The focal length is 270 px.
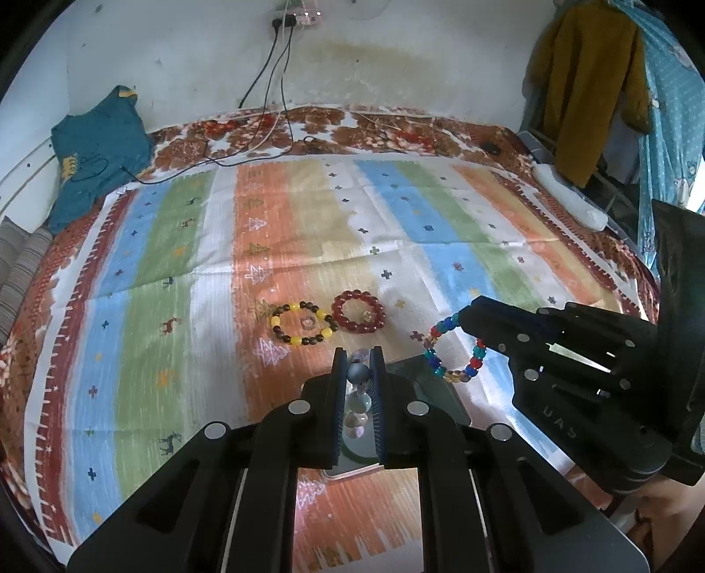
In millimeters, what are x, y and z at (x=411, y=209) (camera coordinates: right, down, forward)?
(118, -178, 565)

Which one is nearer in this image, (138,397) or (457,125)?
(138,397)

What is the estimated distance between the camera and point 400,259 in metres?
0.443

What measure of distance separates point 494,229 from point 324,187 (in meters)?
0.409

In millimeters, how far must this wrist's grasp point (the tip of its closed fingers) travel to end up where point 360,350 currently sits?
202

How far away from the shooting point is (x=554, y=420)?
71mm

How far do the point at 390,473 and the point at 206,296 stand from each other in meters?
0.325

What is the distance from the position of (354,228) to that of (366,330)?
216 millimetres

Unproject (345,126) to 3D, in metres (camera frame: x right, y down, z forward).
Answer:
(-0.043, -0.571, 0.821)

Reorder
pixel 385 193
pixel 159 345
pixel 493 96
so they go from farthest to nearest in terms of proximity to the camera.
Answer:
1. pixel 493 96
2. pixel 385 193
3. pixel 159 345

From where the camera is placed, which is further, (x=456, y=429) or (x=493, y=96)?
(x=493, y=96)

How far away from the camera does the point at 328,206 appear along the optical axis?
1.728 ft

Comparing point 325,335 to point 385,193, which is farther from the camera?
point 385,193

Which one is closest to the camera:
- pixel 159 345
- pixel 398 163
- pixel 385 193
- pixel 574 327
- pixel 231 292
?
pixel 574 327

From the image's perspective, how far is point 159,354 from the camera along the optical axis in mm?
272

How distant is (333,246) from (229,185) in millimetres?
316

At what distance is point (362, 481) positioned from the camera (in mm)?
220

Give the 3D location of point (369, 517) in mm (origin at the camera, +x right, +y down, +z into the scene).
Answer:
(12, 217, 192)

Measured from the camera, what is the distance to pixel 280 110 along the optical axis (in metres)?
0.811

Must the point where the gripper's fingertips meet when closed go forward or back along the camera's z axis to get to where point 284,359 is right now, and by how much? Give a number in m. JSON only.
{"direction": "forward", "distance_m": 0.177}

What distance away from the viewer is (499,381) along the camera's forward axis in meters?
0.313

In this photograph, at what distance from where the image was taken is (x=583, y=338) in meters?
0.113

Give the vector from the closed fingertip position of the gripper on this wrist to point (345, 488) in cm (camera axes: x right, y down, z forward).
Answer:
(-1.2, 15.9, 8.4)

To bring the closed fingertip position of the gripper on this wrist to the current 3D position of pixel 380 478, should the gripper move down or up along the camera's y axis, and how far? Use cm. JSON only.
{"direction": "down", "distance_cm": 15.4}

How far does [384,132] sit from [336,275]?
2.327 ft

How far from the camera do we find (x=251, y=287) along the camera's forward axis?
0.369 meters

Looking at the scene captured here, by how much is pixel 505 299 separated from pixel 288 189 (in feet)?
1.610
